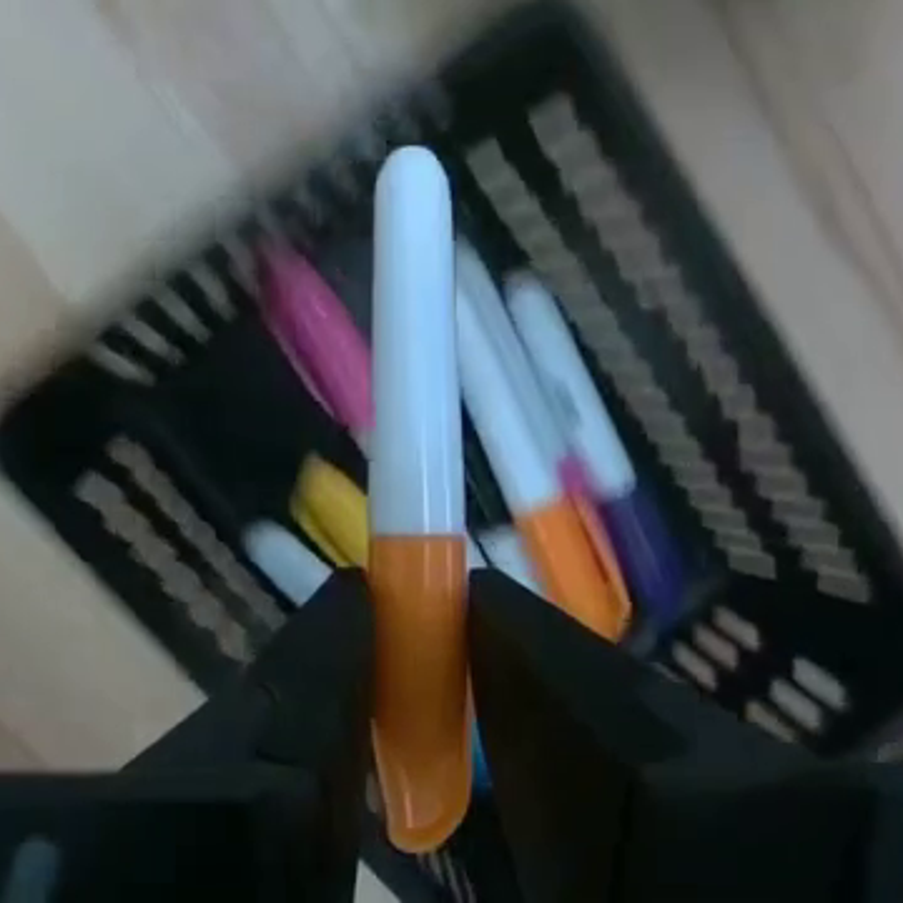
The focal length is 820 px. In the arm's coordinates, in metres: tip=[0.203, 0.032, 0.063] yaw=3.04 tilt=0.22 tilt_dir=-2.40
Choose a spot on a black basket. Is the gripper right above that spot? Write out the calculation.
Black basket: pixel (788, 538)
Going straight down, the gripper lands at: (417, 593)
Error right in the picture ≈ 0.091 m
Error up in the picture ≈ -0.010 m, ignoring height (the point only appears above the landing spot because of the viewpoint)
Picture right, in the arm's axes = (cos(yaw), sin(yaw)) = (cos(3.04), sin(3.04)) = (-0.995, 0.101)
Picture up, in the arm's axes = (-sin(yaw), cos(yaw)) = (-0.101, -0.995)
Move = error right * picture right + error up * picture up = 0.091 * (-0.995, 0.101) + (-0.010) * (-0.101, -0.995) = (-0.090, 0.019) m
New position = tip + move = (0.203, 0.032) + (-0.090, 0.019) = (0.113, 0.051) m
Distance to move = sqrt((-0.090)^2 + 0.019^2) = 0.092 m
Lined up (within 0.02 m)? 0.092 >= 0.02, so no
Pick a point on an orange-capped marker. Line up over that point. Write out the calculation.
Orange-capped marker: pixel (412, 452)
Going straight down, the gripper lands at: (417, 593)
Error right in the picture ≈ -0.003 m
Error up in the picture ≈ 0.021 m
Picture right, in the arm's axes = (cos(yaw), sin(yaw)) = (cos(3.04), sin(3.04)) = (-0.995, 0.101)
Picture up, in the arm's axes = (-sin(yaw), cos(yaw)) = (-0.101, -0.995)
Move = error right * picture right + error up * picture up = -0.003 * (-0.995, 0.101) + 0.021 * (-0.101, -0.995) = (0.001, -0.021) m
New position = tip + move = (0.203, 0.032) + (0.001, -0.021) = (0.204, 0.011) m
Distance to move = sqrt(0.001^2 + (-0.021)^2) = 0.021 m
Lined up to begin with (within 0.02 m)? 0.021 >= 0.02, so no
